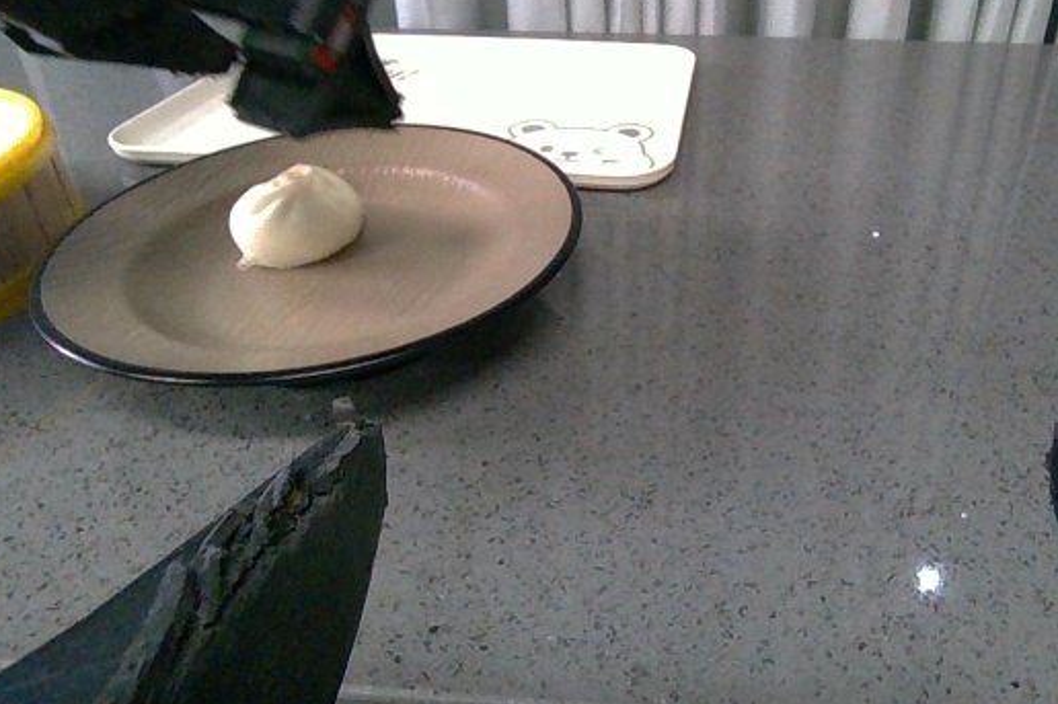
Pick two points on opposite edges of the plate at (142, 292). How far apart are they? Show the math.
True size: about 21.3 cm
Opposite edges: (34, 288), (577, 228)
Apparent size = sqrt((577 - 34)^2 + (288 - 228)^2) = 546 px
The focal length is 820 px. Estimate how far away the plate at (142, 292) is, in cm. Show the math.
Distance = focal length * true size / apparent size = 820 * 21.3 / 546 = 32.0 cm
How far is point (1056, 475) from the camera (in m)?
0.101
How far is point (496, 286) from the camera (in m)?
0.333
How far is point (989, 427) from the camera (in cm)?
31.4
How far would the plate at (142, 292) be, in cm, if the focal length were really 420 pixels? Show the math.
Distance = focal length * true size / apparent size = 420 * 21.3 / 546 = 16.4 cm
